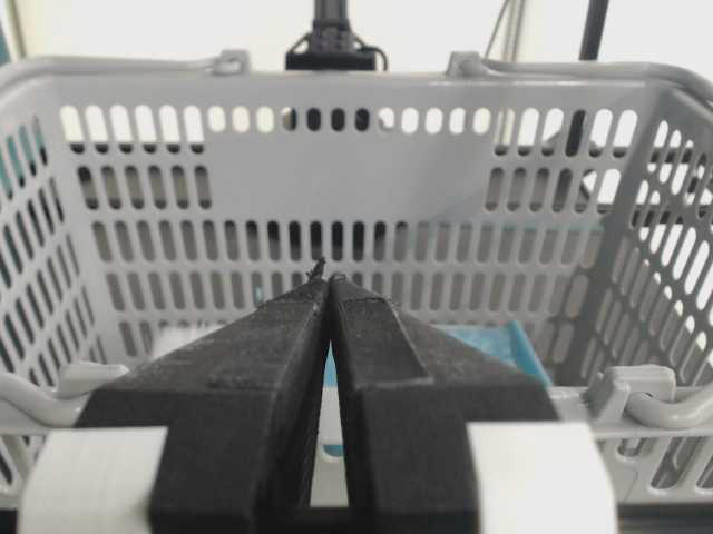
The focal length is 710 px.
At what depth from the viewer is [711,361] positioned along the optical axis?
0.387 meters

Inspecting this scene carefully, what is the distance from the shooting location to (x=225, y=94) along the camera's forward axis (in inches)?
17.61

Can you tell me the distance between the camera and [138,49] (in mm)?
1101

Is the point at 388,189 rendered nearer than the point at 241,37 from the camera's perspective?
Yes

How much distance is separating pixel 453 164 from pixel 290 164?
0.376 feet

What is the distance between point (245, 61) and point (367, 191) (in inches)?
4.89

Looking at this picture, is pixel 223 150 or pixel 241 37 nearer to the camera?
pixel 223 150

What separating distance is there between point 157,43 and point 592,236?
80.5 cm

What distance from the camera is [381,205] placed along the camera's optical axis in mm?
513

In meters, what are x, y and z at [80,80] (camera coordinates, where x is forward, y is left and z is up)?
(0.439, 0.164, 0.113)

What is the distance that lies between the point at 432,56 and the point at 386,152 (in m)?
0.660

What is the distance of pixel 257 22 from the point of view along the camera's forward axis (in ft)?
3.546

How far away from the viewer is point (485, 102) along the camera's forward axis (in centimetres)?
45.9

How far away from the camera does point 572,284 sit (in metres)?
0.547

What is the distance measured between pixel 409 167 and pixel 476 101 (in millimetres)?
68

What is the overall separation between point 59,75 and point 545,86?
11.96 inches

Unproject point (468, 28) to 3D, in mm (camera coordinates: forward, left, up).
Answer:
(1077, -190, 357)

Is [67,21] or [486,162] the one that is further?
[67,21]

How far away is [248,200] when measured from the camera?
19.92 inches

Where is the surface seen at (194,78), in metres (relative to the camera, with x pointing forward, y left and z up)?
(0.441, 0.093, 0.115)

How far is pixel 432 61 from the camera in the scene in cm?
109.9
